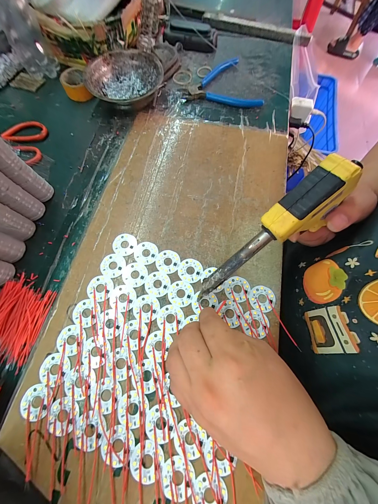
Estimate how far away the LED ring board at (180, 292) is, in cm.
23.4
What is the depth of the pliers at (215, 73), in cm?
37.0
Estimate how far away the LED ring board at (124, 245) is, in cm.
25.5
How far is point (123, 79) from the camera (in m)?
0.316
